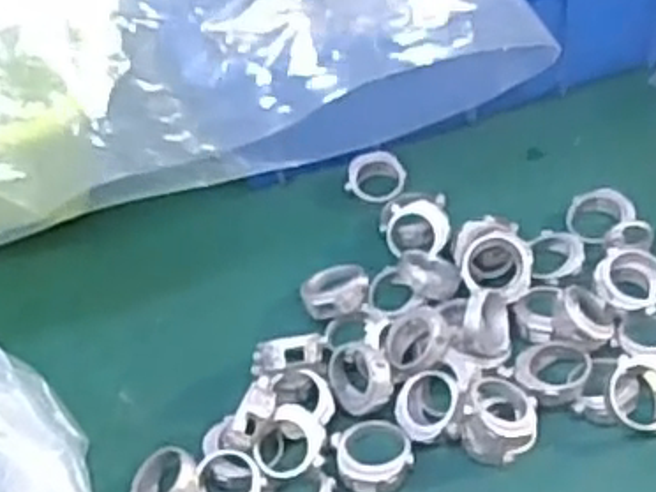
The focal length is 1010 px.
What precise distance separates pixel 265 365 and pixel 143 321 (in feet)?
0.263

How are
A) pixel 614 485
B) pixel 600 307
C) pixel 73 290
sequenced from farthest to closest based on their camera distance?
pixel 73 290 > pixel 600 307 > pixel 614 485

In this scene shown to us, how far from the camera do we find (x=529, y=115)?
0.473m

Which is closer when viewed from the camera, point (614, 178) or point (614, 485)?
point (614, 485)

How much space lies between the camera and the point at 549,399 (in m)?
0.362

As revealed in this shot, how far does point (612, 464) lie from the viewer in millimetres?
353

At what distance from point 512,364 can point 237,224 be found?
0.146 meters

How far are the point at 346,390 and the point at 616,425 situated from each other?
0.101 meters

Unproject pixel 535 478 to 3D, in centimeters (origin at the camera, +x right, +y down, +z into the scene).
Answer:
(7.4, 8.3, 35.3)

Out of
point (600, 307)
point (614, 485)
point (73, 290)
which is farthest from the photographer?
point (73, 290)

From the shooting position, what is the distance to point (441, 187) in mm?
448

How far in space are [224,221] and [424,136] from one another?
10.0 cm

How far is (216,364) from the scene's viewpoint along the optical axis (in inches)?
16.45

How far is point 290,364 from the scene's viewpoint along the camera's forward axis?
37.2 cm

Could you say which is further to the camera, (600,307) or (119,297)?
(119,297)

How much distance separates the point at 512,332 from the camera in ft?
1.259

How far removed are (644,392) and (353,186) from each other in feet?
0.527

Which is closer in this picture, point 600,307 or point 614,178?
point 600,307

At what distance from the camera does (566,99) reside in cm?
47.9

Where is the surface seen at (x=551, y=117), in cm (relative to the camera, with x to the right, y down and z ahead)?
(10.5, -6.1, 47.1)

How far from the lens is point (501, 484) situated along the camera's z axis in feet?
1.155

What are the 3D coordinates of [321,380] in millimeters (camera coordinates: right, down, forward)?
(-2, 50, 376)

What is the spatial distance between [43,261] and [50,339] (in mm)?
35
